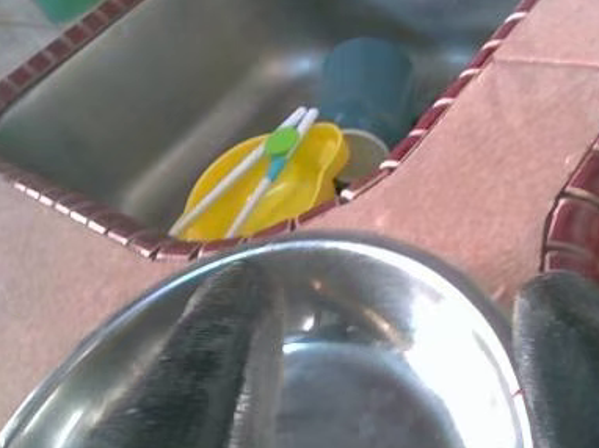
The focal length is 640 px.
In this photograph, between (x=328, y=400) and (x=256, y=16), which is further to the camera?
(x=256, y=16)

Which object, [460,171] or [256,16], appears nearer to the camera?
[460,171]

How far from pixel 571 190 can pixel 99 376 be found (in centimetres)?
14.9

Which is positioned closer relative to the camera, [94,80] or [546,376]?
[546,376]

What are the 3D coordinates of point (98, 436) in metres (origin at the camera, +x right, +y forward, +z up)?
(-0.020, 0.065, -0.021)

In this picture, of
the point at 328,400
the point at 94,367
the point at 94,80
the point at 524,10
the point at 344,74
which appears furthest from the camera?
the point at 94,80

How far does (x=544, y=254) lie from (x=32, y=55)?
493 millimetres

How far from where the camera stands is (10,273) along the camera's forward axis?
296 millimetres

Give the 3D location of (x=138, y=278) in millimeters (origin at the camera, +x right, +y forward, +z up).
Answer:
(-60, 247, -21)

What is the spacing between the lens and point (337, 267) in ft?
0.554

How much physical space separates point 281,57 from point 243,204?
258 millimetres

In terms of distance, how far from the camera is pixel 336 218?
0.219 meters

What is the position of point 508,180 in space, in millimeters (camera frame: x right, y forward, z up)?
(66, 194, 14)

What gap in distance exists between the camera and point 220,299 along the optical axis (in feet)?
0.296

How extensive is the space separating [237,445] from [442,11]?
1.588 feet

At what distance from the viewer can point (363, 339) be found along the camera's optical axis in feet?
0.552

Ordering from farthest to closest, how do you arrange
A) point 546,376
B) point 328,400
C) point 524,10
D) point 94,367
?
point 524,10 > point 94,367 > point 328,400 > point 546,376

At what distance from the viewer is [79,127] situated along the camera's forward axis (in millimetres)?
550

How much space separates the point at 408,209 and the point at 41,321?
0.151 m

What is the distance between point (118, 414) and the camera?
6.7cm

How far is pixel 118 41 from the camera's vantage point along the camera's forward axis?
56.2 centimetres

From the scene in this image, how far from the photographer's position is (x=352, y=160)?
429 millimetres
